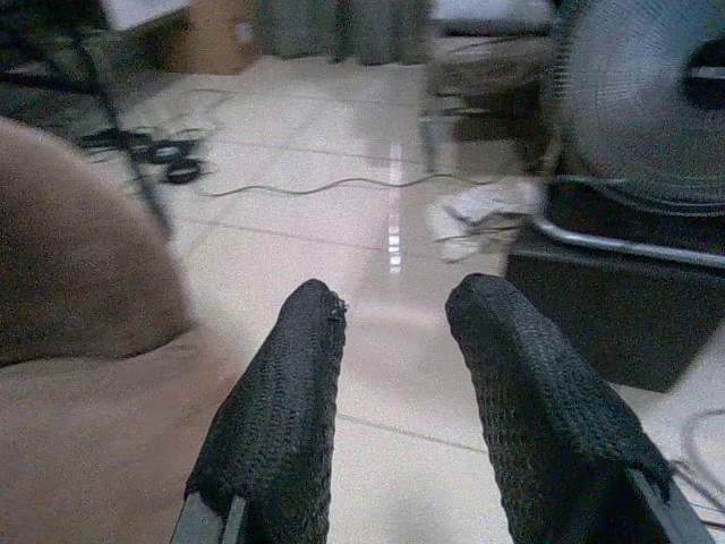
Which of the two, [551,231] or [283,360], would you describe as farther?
[551,231]

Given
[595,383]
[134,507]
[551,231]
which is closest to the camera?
[595,383]

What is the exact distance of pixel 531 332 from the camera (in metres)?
0.07

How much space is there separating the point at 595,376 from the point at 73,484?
559 mm

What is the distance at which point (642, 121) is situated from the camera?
69.2 cm

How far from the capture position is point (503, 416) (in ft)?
0.24

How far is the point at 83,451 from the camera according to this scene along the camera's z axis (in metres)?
0.50

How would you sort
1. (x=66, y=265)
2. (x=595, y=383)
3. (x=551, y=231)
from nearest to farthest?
(x=595, y=383) → (x=66, y=265) → (x=551, y=231)

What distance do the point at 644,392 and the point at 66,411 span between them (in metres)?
1.01

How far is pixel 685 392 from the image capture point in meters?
0.93

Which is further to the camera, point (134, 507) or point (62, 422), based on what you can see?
point (62, 422)

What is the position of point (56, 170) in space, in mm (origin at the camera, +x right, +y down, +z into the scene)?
(-354, -117, 521)

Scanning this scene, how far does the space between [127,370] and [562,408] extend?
0.65 metres

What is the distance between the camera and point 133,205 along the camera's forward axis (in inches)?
21.99

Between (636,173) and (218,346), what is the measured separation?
70.6cm

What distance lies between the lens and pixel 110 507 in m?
0.45

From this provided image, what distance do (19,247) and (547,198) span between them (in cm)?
85.1

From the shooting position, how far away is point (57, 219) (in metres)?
0.51

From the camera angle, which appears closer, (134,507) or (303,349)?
(303,349)

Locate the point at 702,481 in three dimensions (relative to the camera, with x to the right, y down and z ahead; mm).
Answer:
(584, 361, 805)

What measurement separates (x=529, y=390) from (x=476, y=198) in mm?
1359

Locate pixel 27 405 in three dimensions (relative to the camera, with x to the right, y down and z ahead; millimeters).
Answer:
(-411, 159, 556)

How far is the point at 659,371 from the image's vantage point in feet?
2.96
